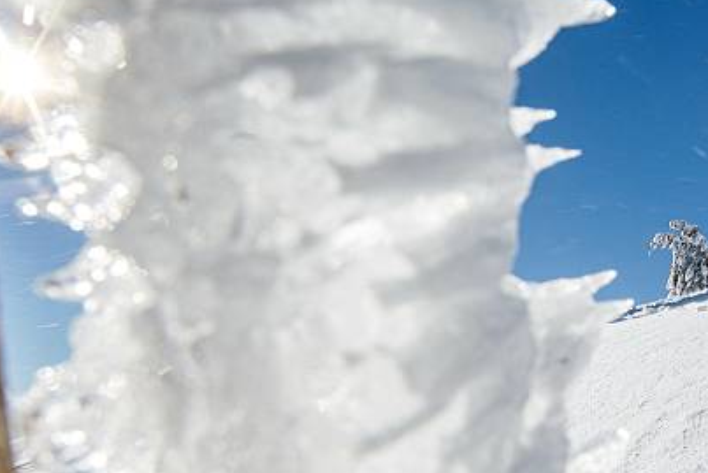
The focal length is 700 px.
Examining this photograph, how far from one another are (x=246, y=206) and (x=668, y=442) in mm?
1709

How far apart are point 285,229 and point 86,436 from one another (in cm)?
27

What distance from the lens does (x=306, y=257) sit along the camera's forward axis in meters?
0.65

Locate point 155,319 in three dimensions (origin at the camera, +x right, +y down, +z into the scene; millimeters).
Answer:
(-176, 77, 674)

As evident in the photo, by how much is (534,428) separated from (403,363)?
0.18 m

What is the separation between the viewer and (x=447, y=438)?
2.12 feet

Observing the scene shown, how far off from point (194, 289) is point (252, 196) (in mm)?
100

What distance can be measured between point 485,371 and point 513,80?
1.08 feet

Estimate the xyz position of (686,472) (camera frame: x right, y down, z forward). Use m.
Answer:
(0.86, 0.61, 1.65)

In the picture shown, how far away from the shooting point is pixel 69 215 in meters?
0.70

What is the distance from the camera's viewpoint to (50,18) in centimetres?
70

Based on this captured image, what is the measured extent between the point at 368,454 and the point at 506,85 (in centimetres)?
42

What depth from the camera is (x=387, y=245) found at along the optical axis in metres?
0.67

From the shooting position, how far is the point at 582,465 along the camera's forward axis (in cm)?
75

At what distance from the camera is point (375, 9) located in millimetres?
691

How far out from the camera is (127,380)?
68cm

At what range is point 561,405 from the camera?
0.74 meters

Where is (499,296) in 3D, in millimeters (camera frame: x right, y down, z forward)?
(153, 62, 708)
